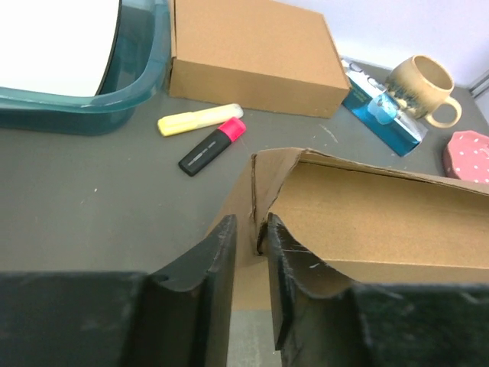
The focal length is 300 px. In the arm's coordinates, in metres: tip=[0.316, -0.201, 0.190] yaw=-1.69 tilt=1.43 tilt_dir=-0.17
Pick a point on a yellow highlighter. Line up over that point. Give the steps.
Yellow highlighter: pixel (187, 121)
Spot straight below the gripper: (192, 292)
Offset right in the image ≈ -0.030 m
Offset up in the image ≈ 0.199 m
Image right, in the arm's axes = (cos(yaw), sin(yaw)) = (cos(-1.69), sin(-1.69)) = (-0.119, -0.993)
Image up, in the arm's axes = (-sin(yaw), cos(yaw)) = (0.993, -0.119)
Move = offset right × image right + offset up × image up = -0.030 × (-0.119, -0.993) + 0.199 × (0.993, -0.119) = (0.201, 0.006) m
Goal = tip + move = (0.316, -0.201) + (0.201, 0.006) = (0.517, -0.195) m
Distance to move = √(0.201² + 0.006²) = 0.201 m
Lined up before moving (within 0.02 m)? 0.201 ≥ 0.02, so no
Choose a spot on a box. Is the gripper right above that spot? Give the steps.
Box: pixel (263, 55)
Spot straight below the gripper: (192, 292)
Offset right in the image ≈ 0.055 m
Offset up in the image ≈ 0.304 m
Image right, in the arm's axes = (cos(yaw), sin(yaw)) = (cos(-1.69), sin(-1.69)) = (-0.119, -0.993)
Image up, in the arm's axes = (-sin(yaw), cos(yaw)) = (0.993, -0.119)
Move = offset right × image right + offset up × image up = 0.055 × (-0.119, -0.993) + 0.304 × (0.993, -0.119) = (0.295, -0.091) m
Goal = tip + move = (0.316, -0.201) + (0.295, -0.091) = (0.611, -0.292) m
Distance to move = √(0.295² + (-0.091)²) = 0.309 m
Lined up (within 0.02 m)? 0.309 ≥ 0.02, so no
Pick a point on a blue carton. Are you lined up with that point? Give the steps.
Blue carton: pixel (369, 102)
Spot straight below the gripper: (192, 292)
Offset right in the image ≈ 0.256 m
Offset up in the image ≈ 0.313 m
Image right, in the arm's axes = (cos(yaw), sin(yaw)) = (cos(-1.69), sin(-1.69)) = (-0.119, -0.993)
Image up, in the arm's axes = (-sin(yaw), cos(yaw)) = (0.993, -0.119)
Move = offset right × image right + offset up × image up = 0.256 × (-0.119, -0.993) + 0.313 × (0.993, -0.119) = (0.280, -0.291) m
Goal = tip + move = (0.316, -0.201) + (0.280, -0.291) = (0.596, -0.492) m
Distance to move = √(0.280² + (-0.291)²) = 0.404 m
Lined up (within 0.02 m)? 0.404 ≥ 0.02, so no
